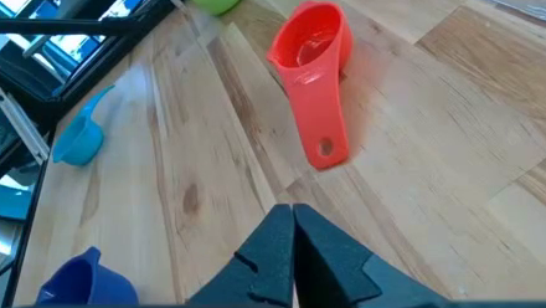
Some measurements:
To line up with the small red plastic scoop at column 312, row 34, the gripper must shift right.
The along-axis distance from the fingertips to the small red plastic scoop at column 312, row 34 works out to 23 cm.
